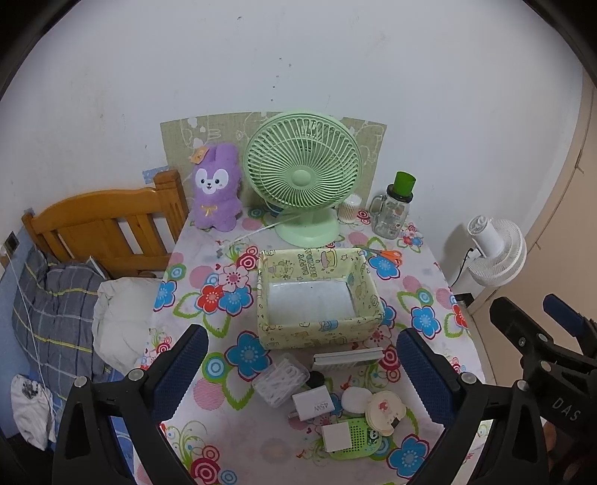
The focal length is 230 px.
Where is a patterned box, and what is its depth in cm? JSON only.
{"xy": [317, 328], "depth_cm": 32.3}
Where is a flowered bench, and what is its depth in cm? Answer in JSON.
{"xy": [194, 396], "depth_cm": 31.1}
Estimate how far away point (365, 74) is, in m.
0.399
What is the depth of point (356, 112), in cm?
48.0
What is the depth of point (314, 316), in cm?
43.0
